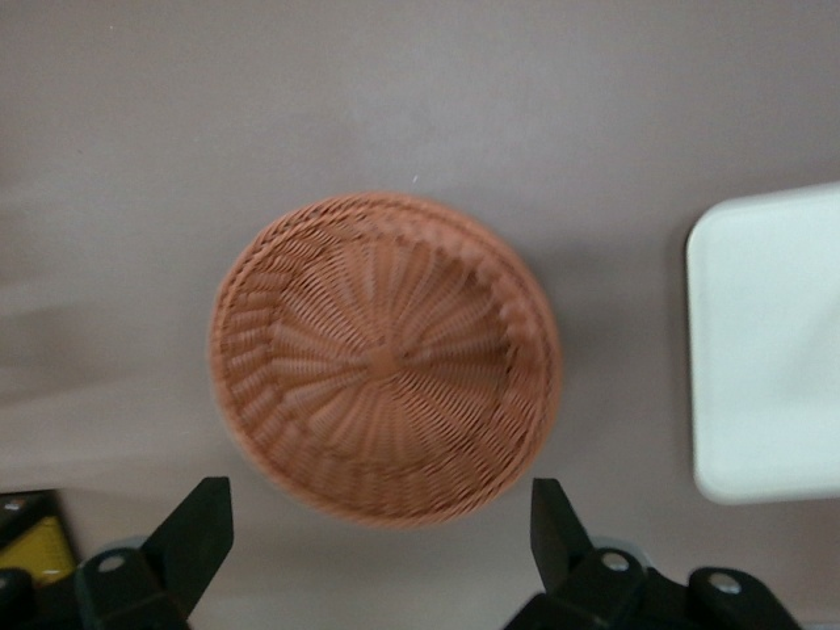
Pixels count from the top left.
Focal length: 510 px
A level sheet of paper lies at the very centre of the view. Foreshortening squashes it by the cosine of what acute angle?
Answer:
roughly 16 degrees
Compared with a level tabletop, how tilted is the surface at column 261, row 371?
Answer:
roughly 61 degrees
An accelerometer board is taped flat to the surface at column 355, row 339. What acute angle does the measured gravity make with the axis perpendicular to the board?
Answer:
roughly 2 degrees
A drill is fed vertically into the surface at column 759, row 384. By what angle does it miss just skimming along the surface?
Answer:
roughly 90 degrees
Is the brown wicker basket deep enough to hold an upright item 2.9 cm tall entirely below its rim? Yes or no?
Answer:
yes
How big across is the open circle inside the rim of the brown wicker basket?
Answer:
roughly 27.4 cm
